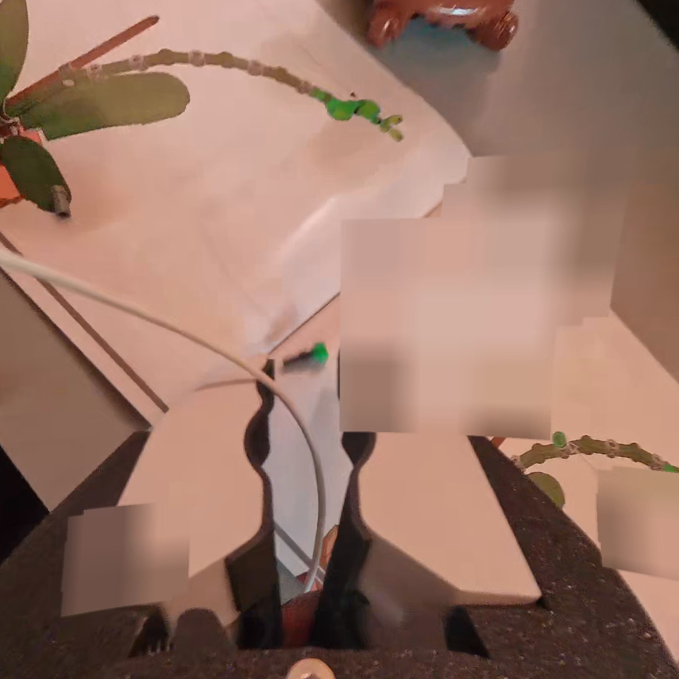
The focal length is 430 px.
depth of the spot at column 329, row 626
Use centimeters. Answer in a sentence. It's 13.3 centimeters away.
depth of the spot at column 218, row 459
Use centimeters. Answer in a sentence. It's 8.2 centimeters away.
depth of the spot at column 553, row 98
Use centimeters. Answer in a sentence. It's 23.5 centimeters away.
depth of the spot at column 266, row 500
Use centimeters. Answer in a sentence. It's 7.4 centimeters away.
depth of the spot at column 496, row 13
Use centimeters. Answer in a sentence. It's 21.1 centimeters away.
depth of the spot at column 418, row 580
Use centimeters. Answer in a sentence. It's 6.2 centimeters away.
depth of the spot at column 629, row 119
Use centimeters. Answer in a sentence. It's 24.4 centimeters away.
